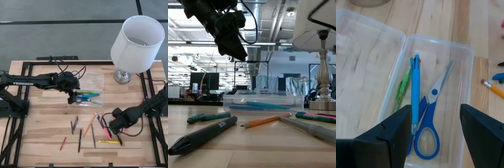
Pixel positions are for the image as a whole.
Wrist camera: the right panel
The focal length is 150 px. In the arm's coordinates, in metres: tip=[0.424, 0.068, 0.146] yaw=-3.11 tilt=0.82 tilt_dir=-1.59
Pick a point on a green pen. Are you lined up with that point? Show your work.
Green pen: at (402, 88)
Going straight down, the gripper lands at: (425, 139)
Error right in the image: about -0.040 m
Error up in the image: about 0.083 m
Image right, in the arm's axes = (cos(yaw), sin(yaw)) = (cos(-3.11), sin(-3.11)) = (-1.000, -0.032)
Image up, in the arm's axes = (-sin(yaw), cos(yaw)) = (0.032, -1.000)
Move = error right * image right + error up * image up = -0.040 * (-1.000, -0.032) + 0.083 * (0.032, -1.000) = (0.043, -0.082) m
New position = tip + move = (0.424, 0.068) + (0.043, -0.082) = (0.467, -0.014) m
Length of the move = sqrt(0.043^2 + (-0.082)^2) = 0.093 m
Lined up (within 0.02 m)? 0.093 >= 0.02, so no
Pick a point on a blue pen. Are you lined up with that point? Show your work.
Blue pen: at (415, 88)
Going straight down, the gripper lands at: (425, 139)
Error right in the image: about -0.018 m
Error up in the image: about 0.079 m
Image right, in the arm's axes = (cos(yaw), sin(yaw)) = (cos(-3.11), sin(-3.11)) = (-1.000, -0.032)
Image up, in the arm's axes = (-sin(yaw), cos(yaw)) = (0.032, -1.000)
Move = error right * image right + error up * image up = -0.018 * (-1.000, -0.032) + 0.079 * (0.032, -1.000) = (0.021, -0.078) m
New position = tip + move = (0.424, 0.068) + (0.021, -0.078) = (0.445, -0.010) m
Length of the move = sqrt(0.021^2 + (-0.078)^2) = 0.081 m
Lined up (within 0.02 m)? 0.081 >= 0.02, so no
